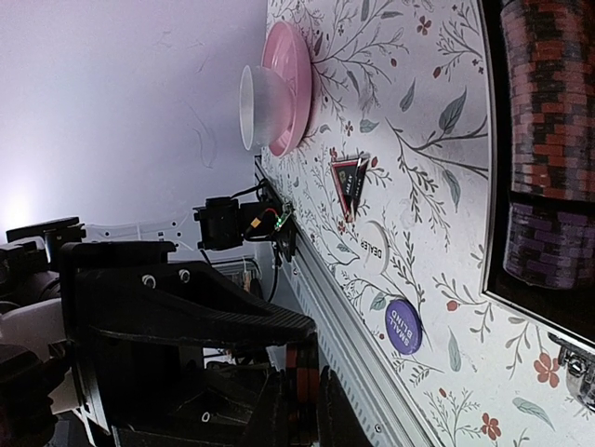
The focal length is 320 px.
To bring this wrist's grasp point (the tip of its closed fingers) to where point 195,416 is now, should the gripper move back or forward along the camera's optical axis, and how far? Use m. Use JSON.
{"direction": "forward", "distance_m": 0.028}

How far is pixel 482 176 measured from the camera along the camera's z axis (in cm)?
15.3

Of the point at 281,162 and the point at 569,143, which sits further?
the point at 281,162

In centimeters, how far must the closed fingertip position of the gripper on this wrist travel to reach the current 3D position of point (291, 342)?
1.5

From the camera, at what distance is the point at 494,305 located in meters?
0.15

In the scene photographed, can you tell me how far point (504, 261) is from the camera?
103 mm

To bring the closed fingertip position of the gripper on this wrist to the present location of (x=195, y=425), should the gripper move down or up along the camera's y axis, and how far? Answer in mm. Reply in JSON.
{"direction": "down", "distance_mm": 27}

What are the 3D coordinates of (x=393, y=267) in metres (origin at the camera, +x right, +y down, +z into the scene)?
(0.077, 0.038, 0.248)

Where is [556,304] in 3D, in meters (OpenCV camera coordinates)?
(0.091, 0.029, 0.084)

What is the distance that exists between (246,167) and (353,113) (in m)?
0.49

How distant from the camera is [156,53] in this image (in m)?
0.55

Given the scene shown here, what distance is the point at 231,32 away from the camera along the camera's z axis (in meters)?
0.58

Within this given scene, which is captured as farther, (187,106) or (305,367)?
(187,106)

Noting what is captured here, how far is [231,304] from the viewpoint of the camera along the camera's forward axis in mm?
124

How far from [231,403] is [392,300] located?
0.16 m

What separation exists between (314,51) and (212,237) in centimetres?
32.2

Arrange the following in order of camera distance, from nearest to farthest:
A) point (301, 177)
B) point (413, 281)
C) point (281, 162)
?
point (413, 281)
point (301, 177)
point (281, 162)

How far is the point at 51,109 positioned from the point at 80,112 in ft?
0.24

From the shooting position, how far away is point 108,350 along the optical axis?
0.10 metres

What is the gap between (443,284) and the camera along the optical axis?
19.1cm

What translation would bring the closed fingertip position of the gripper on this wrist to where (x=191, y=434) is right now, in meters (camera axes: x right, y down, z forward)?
(-0.041, 0.026, 0.001)

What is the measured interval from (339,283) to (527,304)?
0.859 ft

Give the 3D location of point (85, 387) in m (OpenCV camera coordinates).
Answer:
(-0.087, 0.068, 0.097)

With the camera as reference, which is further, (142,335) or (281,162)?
(281,162)

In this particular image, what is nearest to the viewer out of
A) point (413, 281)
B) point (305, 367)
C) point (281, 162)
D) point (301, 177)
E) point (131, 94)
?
point (305, 367)

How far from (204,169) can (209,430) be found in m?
0.67

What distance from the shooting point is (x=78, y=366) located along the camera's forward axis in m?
0.10
